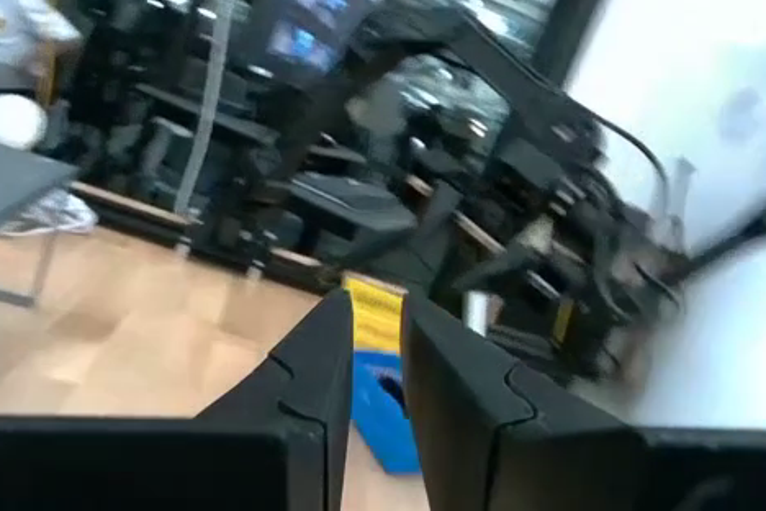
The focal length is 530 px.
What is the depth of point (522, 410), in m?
0.061
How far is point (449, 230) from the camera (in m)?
0.494
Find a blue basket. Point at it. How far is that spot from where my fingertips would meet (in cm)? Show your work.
Where the fingertips would meet: at (371, 317), depth ≈ 11.0 cm
Blue basket: at (377, 411), depth ≈ 46.5 cm
Ahead = object depth − fingertip depth = 46.5 − 11.0 = 35.5 cm
Right of the fingertips ≈ 3.8 cm
Down from the fingertips ≈ 14.6 cm
Distance = √(ahead² + right² + down²) = √(35.5² + 3.8² + 14.6²) = 38.6 cm
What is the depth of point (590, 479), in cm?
4.3
